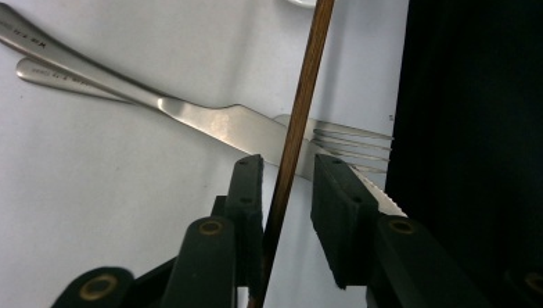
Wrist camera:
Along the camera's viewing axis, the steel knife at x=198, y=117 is 14.5 cm out.
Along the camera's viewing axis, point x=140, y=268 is 15.3 cm out.
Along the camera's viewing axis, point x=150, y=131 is 15.7 cm out.
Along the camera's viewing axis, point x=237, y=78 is 16.1 cm out.
